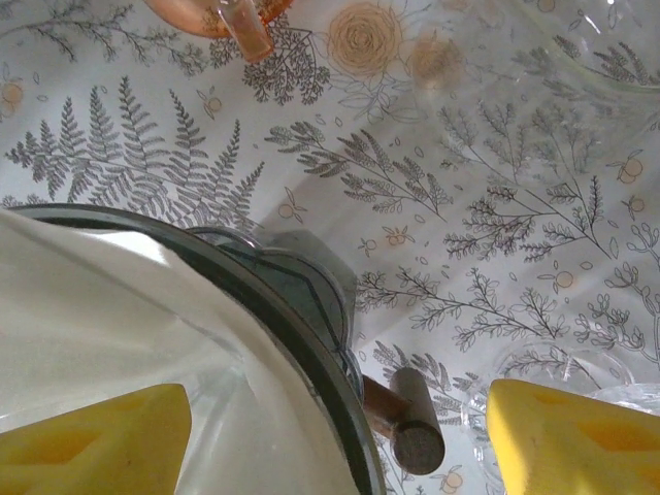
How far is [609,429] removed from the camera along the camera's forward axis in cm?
7.1

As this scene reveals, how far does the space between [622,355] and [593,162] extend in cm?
10.8

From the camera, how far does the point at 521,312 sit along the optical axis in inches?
8.85

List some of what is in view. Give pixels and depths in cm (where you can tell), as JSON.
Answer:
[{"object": "white coffee filter", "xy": [113, 309]}, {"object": "smoky grey dripper", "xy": [309, 309], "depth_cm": 13.5}]

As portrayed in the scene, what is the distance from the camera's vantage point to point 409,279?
0.229 meters

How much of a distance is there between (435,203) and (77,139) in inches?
8.43

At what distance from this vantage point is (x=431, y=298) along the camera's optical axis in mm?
228

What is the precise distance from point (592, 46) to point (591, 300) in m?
0.137

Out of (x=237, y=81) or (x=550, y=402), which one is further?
(x=237, y=81)

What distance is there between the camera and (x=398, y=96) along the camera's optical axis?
222mm

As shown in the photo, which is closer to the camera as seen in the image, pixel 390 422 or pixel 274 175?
pixel 390 422

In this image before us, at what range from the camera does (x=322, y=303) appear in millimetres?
136

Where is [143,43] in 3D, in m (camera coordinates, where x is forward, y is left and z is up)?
(0.231, 0.110, 0.118)

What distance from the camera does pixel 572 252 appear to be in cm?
22.0

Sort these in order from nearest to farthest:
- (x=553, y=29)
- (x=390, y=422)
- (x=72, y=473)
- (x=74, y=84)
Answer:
1. (x=72, y=473)
2. (x=390, y=422)
3. (x=553, y=29)
4. (x=74, y=84)

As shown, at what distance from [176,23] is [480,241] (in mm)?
212

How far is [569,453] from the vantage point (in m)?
0.063

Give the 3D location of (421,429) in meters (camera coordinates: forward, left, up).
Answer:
(0.140, -0.031, -0.064)
